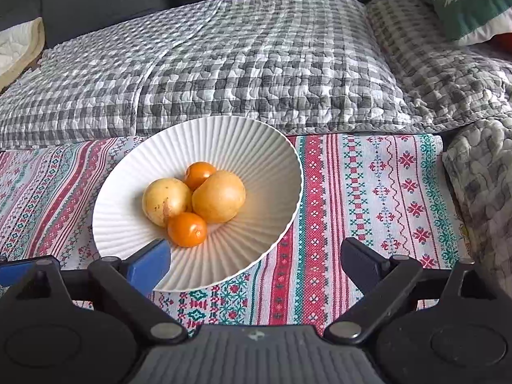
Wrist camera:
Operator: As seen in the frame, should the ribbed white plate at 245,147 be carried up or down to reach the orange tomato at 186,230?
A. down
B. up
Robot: A
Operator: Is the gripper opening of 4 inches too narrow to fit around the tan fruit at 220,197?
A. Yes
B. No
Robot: B
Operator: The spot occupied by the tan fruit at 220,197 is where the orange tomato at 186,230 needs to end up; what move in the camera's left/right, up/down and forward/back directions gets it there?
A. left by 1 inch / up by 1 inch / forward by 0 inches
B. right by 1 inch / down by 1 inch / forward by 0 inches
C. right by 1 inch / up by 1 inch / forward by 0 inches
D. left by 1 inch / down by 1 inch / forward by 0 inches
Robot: C
